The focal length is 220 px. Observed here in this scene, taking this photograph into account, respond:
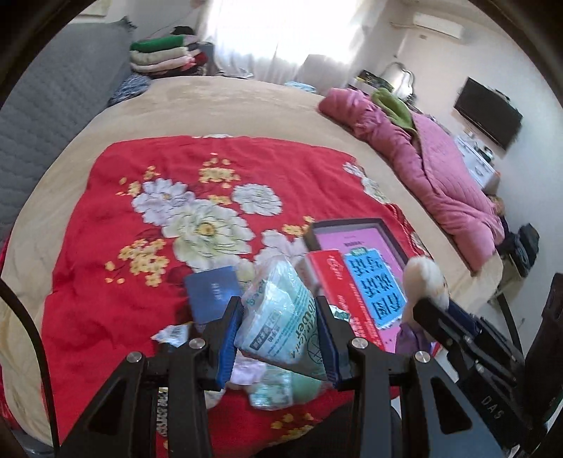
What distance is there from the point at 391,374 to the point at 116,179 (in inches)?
22.82

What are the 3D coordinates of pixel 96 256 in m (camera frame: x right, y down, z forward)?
(-0.319, 0.017, 0.277)

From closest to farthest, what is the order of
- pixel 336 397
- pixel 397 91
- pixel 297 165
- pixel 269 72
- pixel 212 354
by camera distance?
pixel 212 354 → pixel 336 397 → pixel 297 165 → pixel 269 72 → pixel 397 91

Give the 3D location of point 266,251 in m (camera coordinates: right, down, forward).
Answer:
(-0.023, 0.010, 0.391)

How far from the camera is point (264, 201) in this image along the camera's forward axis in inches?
18.86

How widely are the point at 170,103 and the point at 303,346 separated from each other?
43.01 inches

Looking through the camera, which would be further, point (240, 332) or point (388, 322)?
point (388, 322)

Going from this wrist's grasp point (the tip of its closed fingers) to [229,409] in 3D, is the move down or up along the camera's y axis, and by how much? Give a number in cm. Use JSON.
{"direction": "down", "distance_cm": 18.1}

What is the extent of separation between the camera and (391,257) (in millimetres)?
475

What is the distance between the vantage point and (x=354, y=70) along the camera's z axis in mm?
2229

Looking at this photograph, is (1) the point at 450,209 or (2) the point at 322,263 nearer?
(2) the point at 322,263

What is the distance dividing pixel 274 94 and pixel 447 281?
1.371 meters

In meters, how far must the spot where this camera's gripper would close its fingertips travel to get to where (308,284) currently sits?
0.169

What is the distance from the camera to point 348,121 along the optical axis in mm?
987

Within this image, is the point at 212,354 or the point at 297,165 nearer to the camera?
the point at 212,354

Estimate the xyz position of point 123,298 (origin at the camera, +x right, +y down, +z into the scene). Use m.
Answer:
(-0.240, 0.080, 0.263)

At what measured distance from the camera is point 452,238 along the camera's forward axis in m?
0.644

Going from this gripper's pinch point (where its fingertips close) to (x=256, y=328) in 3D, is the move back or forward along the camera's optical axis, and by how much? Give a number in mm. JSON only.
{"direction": "back", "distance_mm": 38}

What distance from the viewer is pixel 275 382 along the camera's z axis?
23.9 centimetres

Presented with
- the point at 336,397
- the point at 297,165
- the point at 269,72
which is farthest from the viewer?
the point at 269,72

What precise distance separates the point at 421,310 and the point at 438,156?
1.034 m

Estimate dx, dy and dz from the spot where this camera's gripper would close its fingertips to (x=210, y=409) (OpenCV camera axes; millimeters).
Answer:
(-91, 179, 83)

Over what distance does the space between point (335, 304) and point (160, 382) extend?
0.238 meters

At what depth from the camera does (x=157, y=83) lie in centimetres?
96.5

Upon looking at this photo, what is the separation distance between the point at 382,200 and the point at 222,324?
0.664 metres

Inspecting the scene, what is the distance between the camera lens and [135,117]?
2.008ft

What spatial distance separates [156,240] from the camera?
1.139 feet
